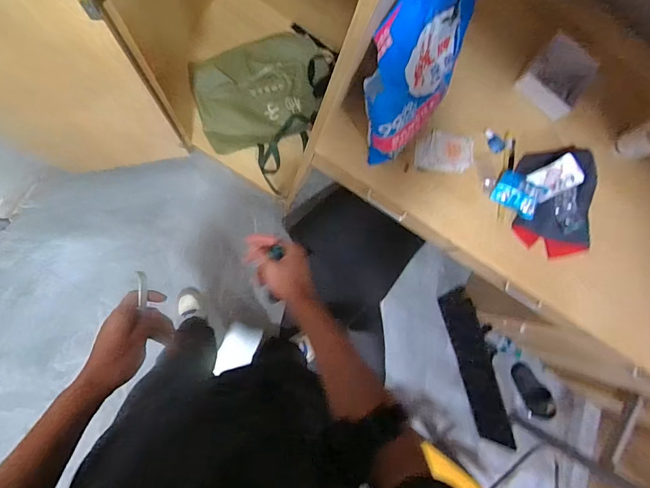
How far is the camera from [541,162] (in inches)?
32.36

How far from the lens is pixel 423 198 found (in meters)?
0.796

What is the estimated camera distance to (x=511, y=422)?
132.4cm

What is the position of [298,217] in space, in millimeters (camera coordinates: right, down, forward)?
(-98, -97, 1425)

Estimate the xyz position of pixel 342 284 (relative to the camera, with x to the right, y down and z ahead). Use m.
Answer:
(0.064, 0.150, 1.419)

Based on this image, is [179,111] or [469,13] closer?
[469,13]

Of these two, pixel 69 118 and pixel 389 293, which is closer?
pixel 69 118

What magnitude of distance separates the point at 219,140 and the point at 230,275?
473mm

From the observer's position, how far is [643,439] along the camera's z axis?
3.421 feet

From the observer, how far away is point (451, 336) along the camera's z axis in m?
1.446

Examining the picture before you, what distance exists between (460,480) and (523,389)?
0.523m

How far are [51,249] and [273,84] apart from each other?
94.2 cm

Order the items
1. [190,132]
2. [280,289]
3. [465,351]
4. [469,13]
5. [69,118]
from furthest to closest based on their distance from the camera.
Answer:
1. [465,351]
2. [190,132]
3. [69,118]
4. [469,13]
5. [280,289]

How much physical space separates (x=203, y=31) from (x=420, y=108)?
1.001m

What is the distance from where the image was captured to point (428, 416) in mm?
1363

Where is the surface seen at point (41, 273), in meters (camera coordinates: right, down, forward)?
(-0.952, 0.101, 1.288)

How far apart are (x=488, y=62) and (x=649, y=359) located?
88.5 cm

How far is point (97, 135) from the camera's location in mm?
1153

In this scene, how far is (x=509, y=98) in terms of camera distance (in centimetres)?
79.4

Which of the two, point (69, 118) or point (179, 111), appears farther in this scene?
point (179, 111)

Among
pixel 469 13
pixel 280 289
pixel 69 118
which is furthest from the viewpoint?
pixel 69 118

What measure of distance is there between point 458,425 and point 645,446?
561 millimetres

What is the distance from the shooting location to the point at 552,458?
4.107 ft
